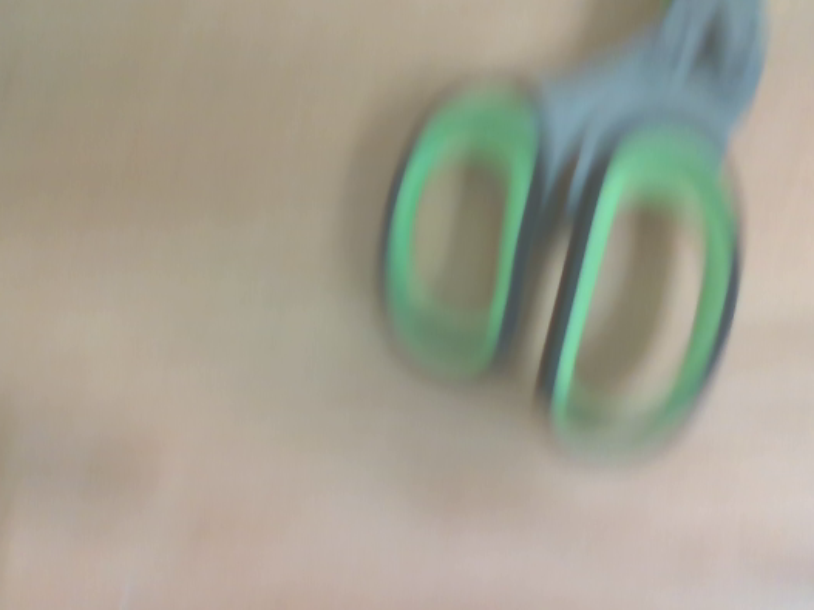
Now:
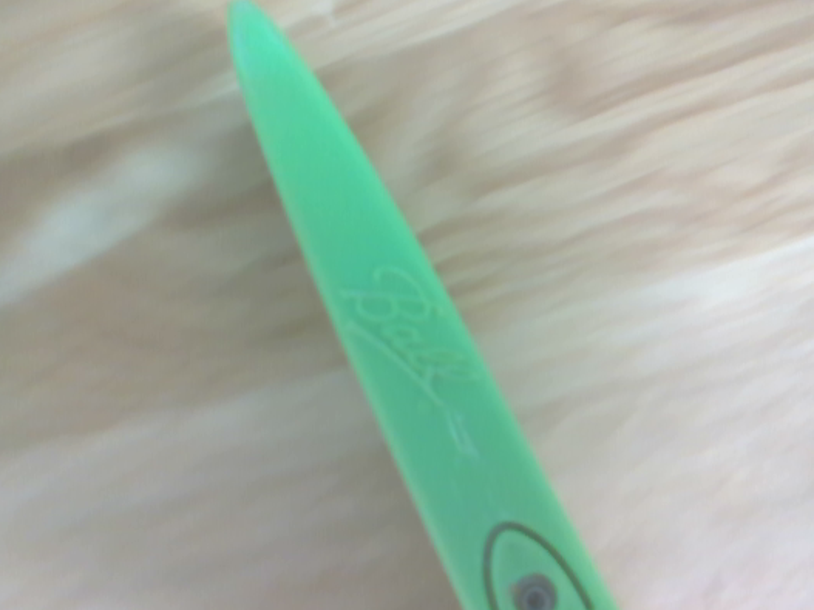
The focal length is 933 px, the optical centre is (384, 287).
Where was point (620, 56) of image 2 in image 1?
out of view
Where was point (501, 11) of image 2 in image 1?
out of view
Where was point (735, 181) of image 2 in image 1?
out of view
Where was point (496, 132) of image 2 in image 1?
out of view
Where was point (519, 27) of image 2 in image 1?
out of view
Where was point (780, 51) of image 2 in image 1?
out of view
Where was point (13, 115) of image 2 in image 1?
out of view
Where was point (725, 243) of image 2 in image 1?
out of view
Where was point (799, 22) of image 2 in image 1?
out of view
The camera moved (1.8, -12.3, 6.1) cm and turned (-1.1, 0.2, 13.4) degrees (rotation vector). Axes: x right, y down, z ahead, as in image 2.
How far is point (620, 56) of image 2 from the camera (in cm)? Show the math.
Match in image 1: out of view, so can't triangulate
Depth ≈ 15.9 cm
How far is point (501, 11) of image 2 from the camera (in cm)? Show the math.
Match in image 1: out of view, so can't triangulate
Depth ≈ 16.0 cm
